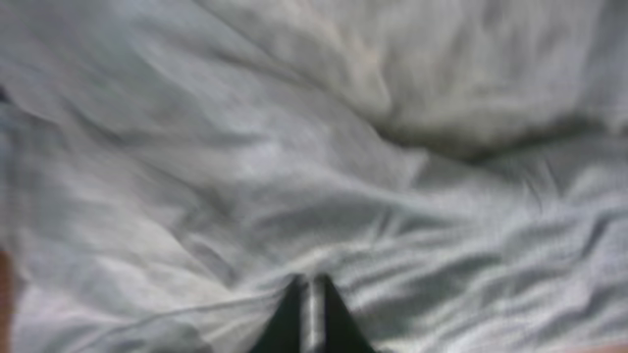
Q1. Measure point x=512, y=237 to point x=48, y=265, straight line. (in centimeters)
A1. Looks like 19.5 centimeters.

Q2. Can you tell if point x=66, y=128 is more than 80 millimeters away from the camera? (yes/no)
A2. yes

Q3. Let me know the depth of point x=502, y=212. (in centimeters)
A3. Somewhere near 12.1 centimeters.

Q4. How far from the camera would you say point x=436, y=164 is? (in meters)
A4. Roughly 0.118 meters.

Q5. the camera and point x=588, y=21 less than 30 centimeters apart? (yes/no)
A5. yes

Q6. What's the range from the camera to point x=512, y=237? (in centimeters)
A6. Estimated at 15.0 centimeters.

